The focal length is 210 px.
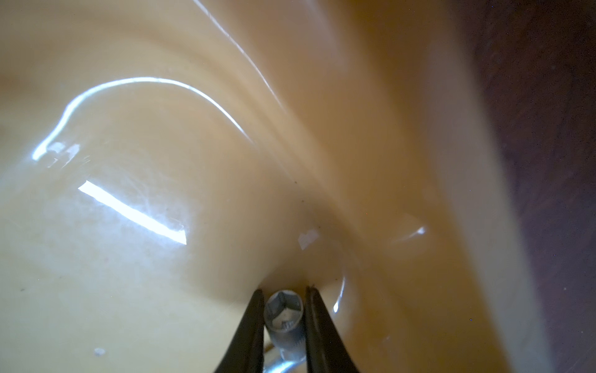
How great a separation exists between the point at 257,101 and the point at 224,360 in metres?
0.075

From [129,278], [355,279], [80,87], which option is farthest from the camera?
[355,279]

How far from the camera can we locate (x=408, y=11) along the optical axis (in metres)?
0.072

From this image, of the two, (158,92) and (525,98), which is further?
(525,98)

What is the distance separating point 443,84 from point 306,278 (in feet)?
0.314

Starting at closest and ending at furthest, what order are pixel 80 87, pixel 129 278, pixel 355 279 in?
1. pixel 80 87
2. pixel 129 278
3. pixel 355 279

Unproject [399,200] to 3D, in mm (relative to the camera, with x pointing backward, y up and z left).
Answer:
(-96, -7, -51)

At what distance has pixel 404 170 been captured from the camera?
92 mm

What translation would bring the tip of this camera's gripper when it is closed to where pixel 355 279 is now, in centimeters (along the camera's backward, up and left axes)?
(-0.9, 0.6, -3.2)

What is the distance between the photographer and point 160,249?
79mm

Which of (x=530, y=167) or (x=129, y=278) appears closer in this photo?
(x=129, y=278)

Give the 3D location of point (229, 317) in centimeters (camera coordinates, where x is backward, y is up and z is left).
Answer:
(-9.5, -5.6, 2.7)

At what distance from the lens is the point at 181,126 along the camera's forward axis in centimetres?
6.9

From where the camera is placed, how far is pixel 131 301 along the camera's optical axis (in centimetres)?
8.4

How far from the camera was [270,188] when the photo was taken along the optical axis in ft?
0.269

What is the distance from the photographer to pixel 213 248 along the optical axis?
0.084 meters

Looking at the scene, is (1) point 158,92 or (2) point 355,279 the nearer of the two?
(1) point 158,92

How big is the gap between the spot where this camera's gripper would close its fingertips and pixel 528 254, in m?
0.149

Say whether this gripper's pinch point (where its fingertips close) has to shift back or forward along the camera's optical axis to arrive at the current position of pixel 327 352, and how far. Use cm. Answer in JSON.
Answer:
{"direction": "back", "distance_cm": 3.4}

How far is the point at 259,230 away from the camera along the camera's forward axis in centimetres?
8.6

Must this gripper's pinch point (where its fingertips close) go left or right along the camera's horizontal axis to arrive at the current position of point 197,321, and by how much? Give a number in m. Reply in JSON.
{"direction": "left", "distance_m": 0.041}

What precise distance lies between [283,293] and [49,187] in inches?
3.53

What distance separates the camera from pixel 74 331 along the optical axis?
0.083 meters

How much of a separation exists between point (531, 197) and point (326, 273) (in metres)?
0.118

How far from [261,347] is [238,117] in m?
0.078

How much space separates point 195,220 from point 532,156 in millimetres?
160

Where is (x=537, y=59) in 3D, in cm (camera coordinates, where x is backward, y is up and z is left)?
(-8.8, 4.8, -10.4)
